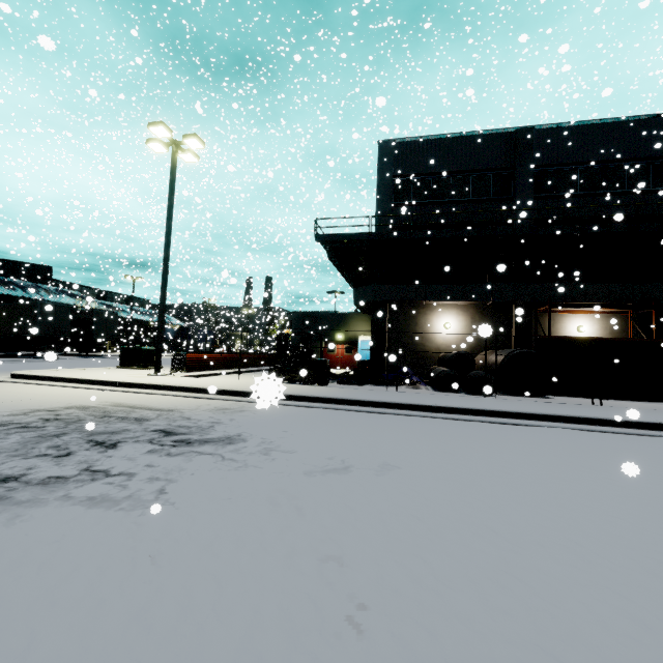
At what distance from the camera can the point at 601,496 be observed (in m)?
3.81

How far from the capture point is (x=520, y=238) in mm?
17547

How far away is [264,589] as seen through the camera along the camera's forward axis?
207 cm

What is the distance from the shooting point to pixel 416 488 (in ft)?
12.5

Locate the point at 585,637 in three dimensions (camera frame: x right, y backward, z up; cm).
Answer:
(140, -182, -168)

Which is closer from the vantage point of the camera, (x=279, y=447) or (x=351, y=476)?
(x=351, y=476)

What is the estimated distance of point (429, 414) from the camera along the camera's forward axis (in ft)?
27.3

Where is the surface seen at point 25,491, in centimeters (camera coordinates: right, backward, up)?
(-301, -326, -157)

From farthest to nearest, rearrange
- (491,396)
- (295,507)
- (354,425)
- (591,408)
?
(491,396), (591,408), (354,425), (295,507)

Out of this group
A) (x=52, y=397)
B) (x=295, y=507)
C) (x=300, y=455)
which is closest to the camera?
(x=295, y=507)

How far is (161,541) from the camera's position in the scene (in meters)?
2.53

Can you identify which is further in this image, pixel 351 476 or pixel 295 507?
pixel 351 476

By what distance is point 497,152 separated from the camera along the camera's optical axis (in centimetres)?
1975

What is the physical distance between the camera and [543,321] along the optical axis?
18.6 m

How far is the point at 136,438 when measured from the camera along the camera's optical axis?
5.26 metres

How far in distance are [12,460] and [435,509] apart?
5005mm

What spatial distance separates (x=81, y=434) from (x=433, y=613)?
18.9ft

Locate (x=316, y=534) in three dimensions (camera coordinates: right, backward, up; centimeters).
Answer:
(-12, -276, -168)

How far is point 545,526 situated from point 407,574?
1.65 meters

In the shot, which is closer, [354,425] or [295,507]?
[295,507]

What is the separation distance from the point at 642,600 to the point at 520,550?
0.71m

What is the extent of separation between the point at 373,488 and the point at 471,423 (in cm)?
510

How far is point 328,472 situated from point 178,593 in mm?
2329
